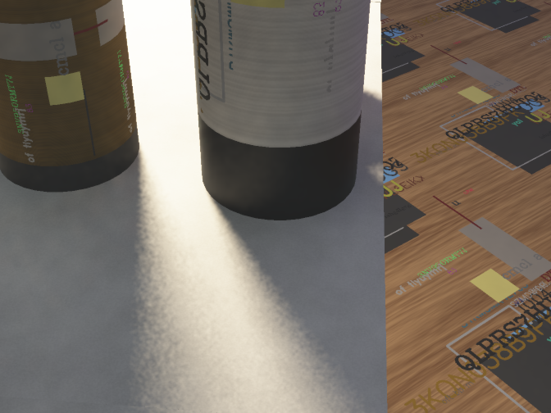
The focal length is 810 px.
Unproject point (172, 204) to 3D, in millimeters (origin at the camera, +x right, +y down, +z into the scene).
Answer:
(-48, -1, 378)

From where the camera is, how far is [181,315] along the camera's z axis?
321 mm

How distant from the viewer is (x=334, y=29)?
0.32 metres

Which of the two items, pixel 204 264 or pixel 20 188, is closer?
pixel 204 264

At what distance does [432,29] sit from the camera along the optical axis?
157.9cm

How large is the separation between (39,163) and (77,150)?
1.9cm

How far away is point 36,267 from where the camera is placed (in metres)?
0.34

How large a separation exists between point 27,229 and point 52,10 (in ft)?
0.32

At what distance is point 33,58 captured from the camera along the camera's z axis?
13.43 inches

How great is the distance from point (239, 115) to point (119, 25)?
0.07 m

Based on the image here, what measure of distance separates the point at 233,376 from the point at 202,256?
6.8 cm

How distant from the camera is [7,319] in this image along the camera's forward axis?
32.0cm

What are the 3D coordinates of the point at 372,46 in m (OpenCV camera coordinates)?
(0.061, -0.101, 0.505)

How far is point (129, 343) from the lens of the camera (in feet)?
1.01

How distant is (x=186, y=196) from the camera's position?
1.255ft

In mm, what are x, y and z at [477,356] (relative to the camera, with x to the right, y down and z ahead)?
(230, 172, 915)

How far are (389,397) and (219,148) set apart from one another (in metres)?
0.58

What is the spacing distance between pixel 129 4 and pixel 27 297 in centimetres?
28.2

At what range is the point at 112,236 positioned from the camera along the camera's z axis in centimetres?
35.9
